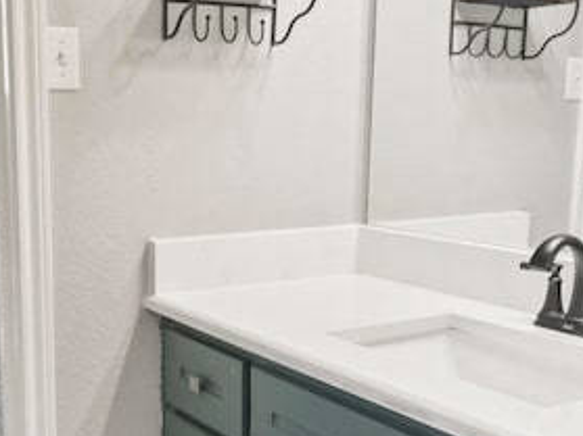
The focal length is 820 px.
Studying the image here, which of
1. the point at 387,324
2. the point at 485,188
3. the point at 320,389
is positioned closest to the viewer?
the point at 320,389

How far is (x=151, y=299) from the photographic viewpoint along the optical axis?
1.71 m

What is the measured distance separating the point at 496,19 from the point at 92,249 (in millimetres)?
1006

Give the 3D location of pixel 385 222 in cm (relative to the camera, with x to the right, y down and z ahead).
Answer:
(22, 1, 205)

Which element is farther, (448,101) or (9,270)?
(448,101)

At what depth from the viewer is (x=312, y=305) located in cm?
169

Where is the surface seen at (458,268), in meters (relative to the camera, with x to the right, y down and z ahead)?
(0.35, 0.11, 1.83)

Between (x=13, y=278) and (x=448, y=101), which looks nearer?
(x=13, y=278)

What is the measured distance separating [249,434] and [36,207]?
61 centimetres

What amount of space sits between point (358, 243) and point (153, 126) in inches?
24.6

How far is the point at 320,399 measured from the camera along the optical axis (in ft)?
4.30

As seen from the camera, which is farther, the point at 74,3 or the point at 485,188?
the point at 485,188

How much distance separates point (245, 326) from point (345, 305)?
29 cm

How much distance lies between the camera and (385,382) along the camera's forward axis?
1176 millimetres

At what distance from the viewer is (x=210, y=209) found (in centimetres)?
182

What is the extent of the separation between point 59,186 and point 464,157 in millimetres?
918

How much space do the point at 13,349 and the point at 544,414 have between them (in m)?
1.03

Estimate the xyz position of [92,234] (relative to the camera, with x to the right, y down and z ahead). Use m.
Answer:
(-0.41, 0.03, 1.66)

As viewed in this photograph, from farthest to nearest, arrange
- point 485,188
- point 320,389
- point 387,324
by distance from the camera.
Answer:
point 485,188
point 387,324
point 320,389

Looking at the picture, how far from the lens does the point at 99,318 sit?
1683 millimetres

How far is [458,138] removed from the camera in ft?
6.49

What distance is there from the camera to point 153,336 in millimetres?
1763

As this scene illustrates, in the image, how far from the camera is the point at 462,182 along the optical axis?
76.3 inches
